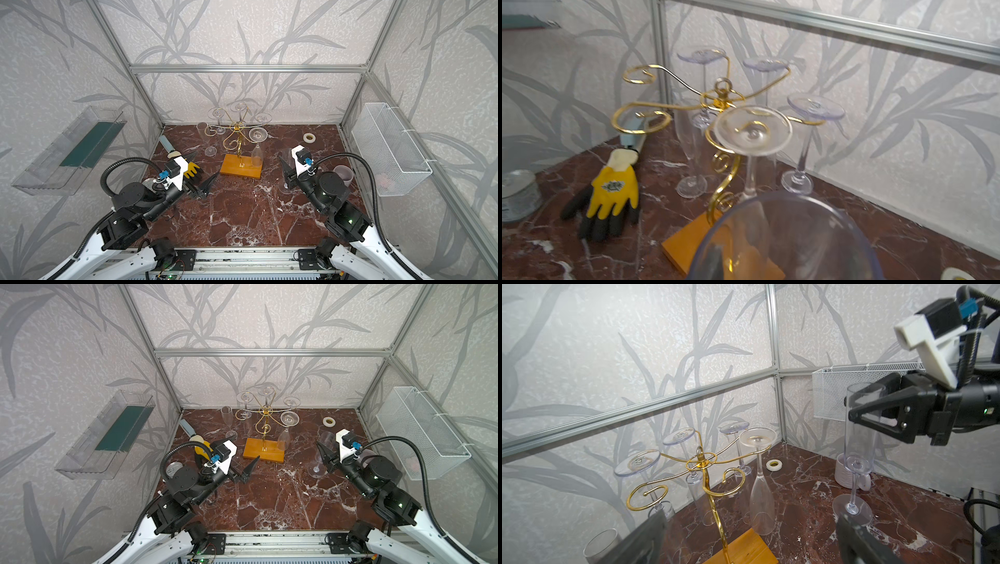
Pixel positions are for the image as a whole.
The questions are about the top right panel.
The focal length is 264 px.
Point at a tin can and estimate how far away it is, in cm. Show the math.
Pixel: (513, 196)
Edges: (504, 173), (523, 218)
Size in pixels = sqrt((523 - 504)**2 + (218 - 173)**2) = 49 px
True size ~ 9.3 cm
Distance from the camera = focal length * true size / size in pixels = 264 * 9.3 / 49 = 50.1 cm
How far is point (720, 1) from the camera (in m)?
0.70
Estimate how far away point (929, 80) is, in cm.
55.7
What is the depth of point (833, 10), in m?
0.61
